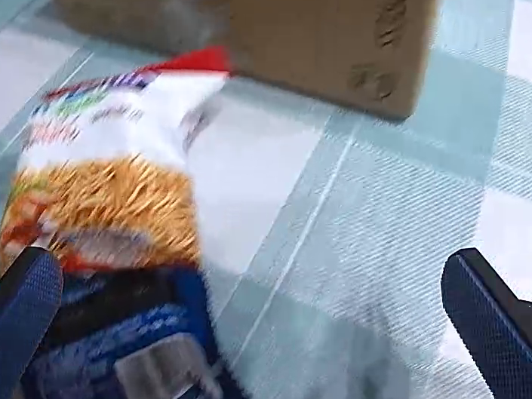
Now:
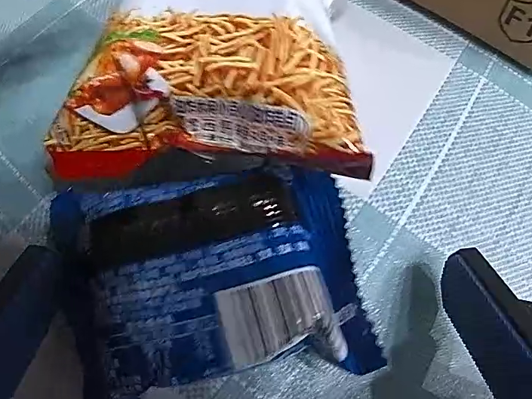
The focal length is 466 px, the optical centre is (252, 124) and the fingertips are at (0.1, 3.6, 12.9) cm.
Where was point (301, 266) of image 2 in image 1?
[173, 334]
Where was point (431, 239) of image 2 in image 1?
[302, 298]
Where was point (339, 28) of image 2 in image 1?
[208, 131]
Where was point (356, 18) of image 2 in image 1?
[229, 113]
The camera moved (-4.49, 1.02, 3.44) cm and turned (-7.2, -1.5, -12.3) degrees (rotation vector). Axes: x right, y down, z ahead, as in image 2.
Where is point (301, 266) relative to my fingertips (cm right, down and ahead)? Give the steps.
Same point in image 1: (173, 334)
Lens distortion: too large to triangulate
Depth by eye ≈ 10.6 cm
Right of the camera ≈ 1.2 cm
Down from the camera ≈ 3.4 cm
From the fingertips = (right, down, depth) − fingertips = (1.2, 3.4, 10.6) − (0.1, 3.6, 12.9) = (1.1, -0.2, -2.3) cm
Between the fingers? yes
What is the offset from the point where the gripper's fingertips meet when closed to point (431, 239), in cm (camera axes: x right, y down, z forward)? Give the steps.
Same point in image 1: (302, 298)
Lens distortion: too large to triangulate
Depth by eye ≈ 13.9 cm
Right of the camera ≈ 5.8 cm
Down from the camera ≈ 3.7 cm
From the fingertips = (right, down, depth) − fingertips = (5.8, 3.7, 13.9) − (0.1, 3.6, 12.9) = (5.7, 0.1, 1.0) cm
Between the fingers? no
